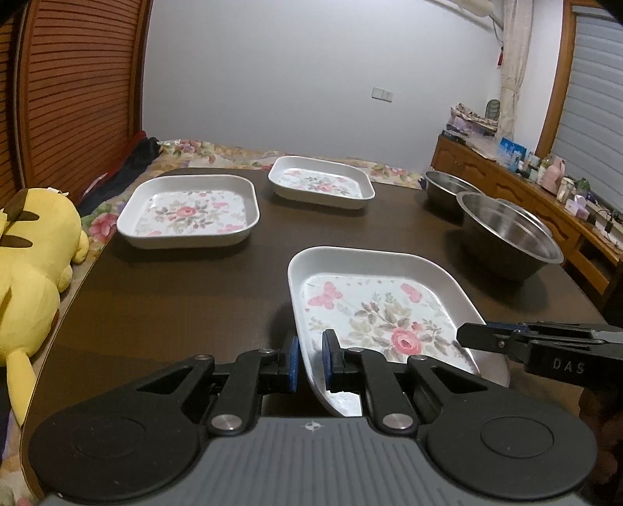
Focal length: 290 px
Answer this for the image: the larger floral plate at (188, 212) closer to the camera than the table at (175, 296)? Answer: no
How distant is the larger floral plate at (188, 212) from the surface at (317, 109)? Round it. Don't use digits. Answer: seven feet
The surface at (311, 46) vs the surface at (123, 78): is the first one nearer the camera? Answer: no
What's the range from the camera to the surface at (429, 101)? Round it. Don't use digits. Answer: six feet
